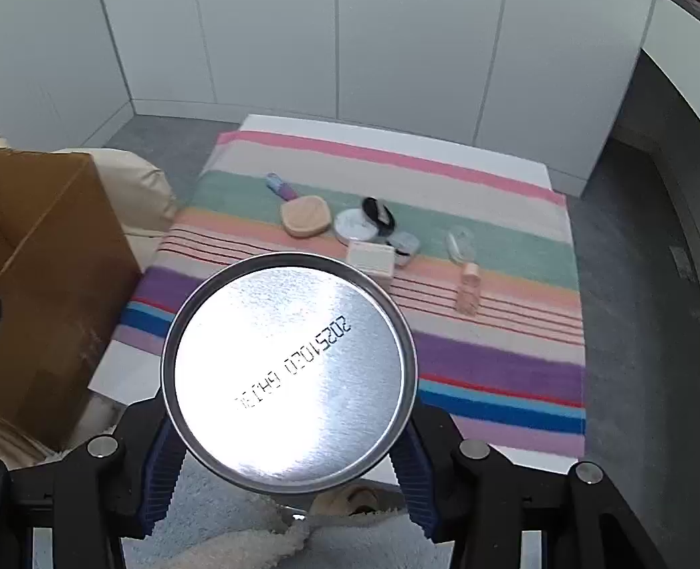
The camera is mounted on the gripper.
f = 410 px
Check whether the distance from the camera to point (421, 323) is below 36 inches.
Yes.
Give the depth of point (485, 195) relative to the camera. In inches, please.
23.2 inches.
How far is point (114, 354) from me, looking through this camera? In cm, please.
40.7 centimeters.
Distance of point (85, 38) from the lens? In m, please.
1.041 meters.
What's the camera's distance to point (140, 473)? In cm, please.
6.9 centimeters.
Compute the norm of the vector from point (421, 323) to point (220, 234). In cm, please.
27.8 centimeters.
